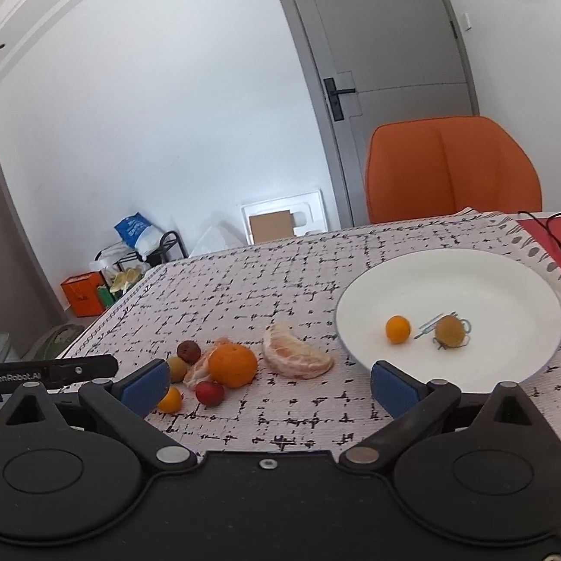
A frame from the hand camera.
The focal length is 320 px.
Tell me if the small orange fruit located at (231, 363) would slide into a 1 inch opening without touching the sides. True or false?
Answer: False.
